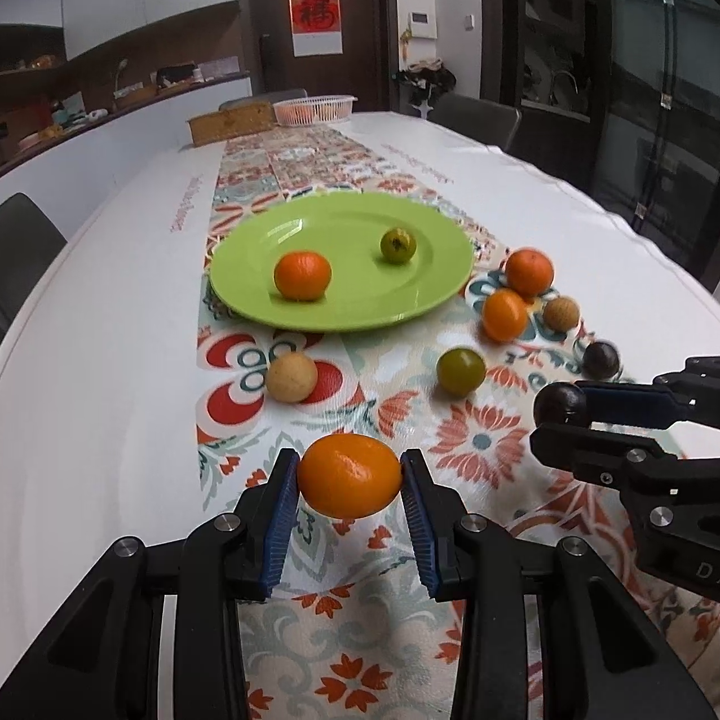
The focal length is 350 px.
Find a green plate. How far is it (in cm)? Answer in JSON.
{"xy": [264, 269], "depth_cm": 27.4}
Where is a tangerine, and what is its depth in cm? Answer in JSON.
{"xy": [301, 275], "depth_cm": 22.2}
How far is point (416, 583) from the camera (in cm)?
12.9
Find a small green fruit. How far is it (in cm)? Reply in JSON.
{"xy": [397, 245], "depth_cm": 25.9}
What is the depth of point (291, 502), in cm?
10.4
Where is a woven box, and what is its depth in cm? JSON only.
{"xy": [230, 124], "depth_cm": 80.0}
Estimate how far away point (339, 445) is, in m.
0.11
